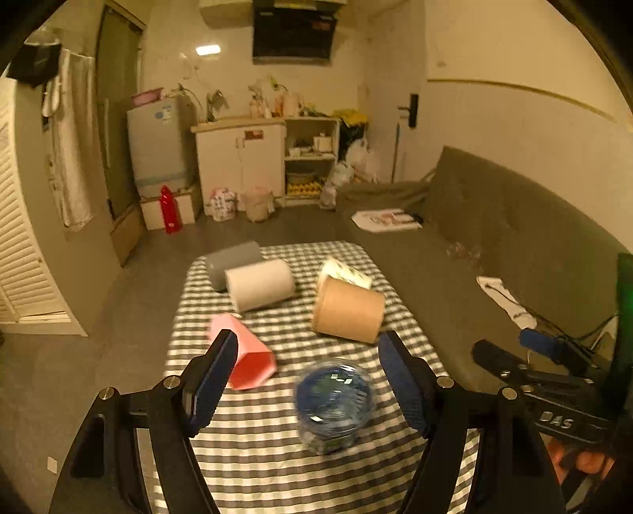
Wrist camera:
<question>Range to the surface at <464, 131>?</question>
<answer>about 36.3 inches</answer>
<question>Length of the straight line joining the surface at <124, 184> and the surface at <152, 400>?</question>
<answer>about 78.7 inches</answer>
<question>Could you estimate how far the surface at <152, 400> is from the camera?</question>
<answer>about 2.3 inches</answer>
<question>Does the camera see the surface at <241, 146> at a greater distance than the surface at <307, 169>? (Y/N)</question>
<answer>N</answer>
